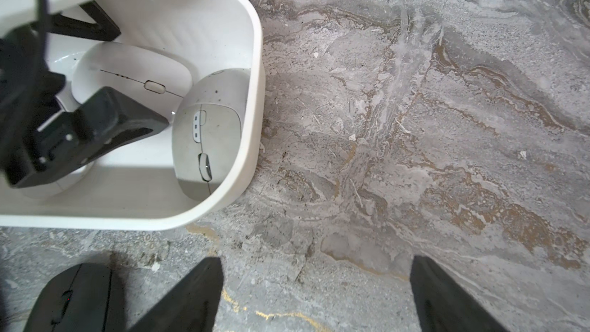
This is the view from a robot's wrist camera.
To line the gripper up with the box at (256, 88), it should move 4.2 cm left and 4.1 cm up.
